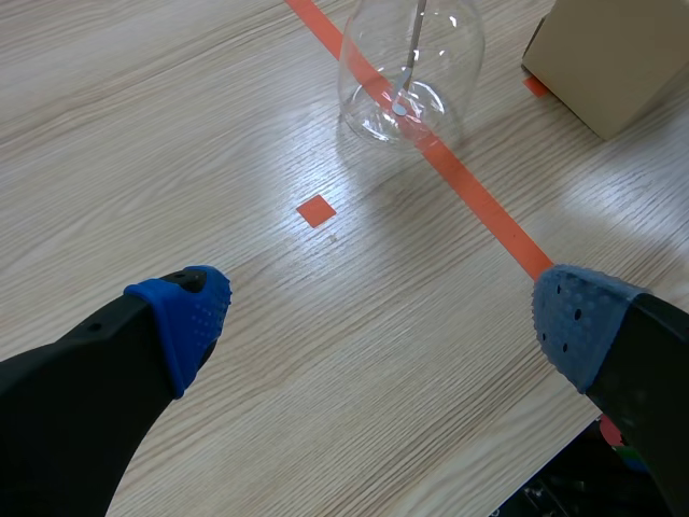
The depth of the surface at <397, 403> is 9.8 in.
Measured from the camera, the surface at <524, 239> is 11.4 in away.
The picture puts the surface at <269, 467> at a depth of 9.2 in.
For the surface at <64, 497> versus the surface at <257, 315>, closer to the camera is the surface at <64, 497>.
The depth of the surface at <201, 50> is 13.2 in.
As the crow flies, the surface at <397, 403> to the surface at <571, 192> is 7.7 in.
